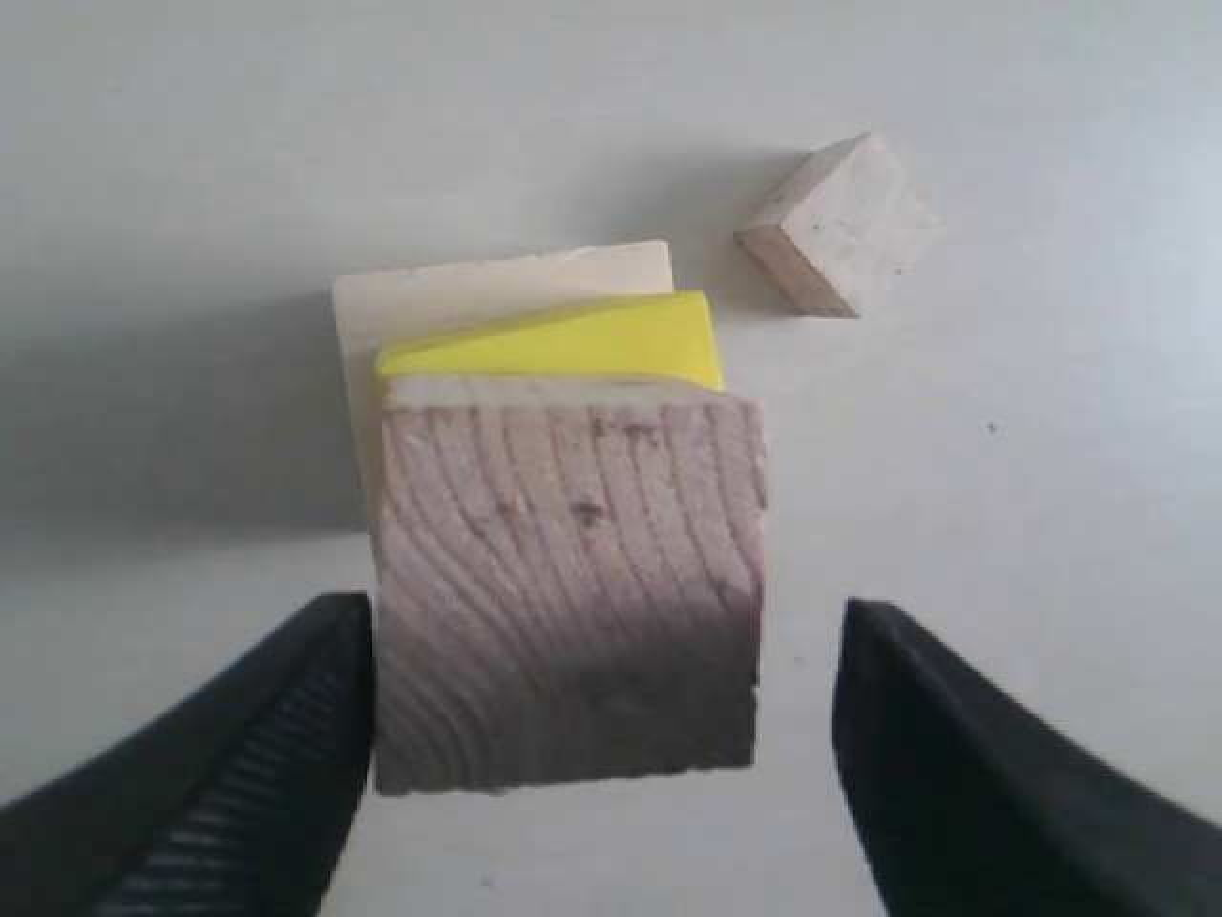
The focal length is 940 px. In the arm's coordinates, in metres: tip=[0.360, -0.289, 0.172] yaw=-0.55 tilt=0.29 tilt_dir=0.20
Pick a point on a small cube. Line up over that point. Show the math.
Small cube: pixel (846, 224)
Going straight down, the gripper lands at: (620, 666)
Error right in the image ≈ 0.103 m
Error up in the image ≈ 0.062 m
Image right, in the arm's axes = (cos(yaw), sin(yaw)) = (cos(-0.55), sin(-0.55)) = (0.853, -0.523)
Image up, in the arm's axes = (-sin(yaw), cos(yaw)) = (0.523, 0.853)
Move = error right × image right + error up × image up = 0.103 × (0.853, -0.523) + 0.062 × (0.523, 0.853) = (0.120, -0.001) m
New position = tip + move = (0.360, -0.289) + (0.120, -0.001) = (0.480, -0.290) m
Distance to move = √(0.120² + (-0.001)²) = 0.120 m
Lined up to begin with (within 0.02 m)? 0.120 ≥ 0.02, so no
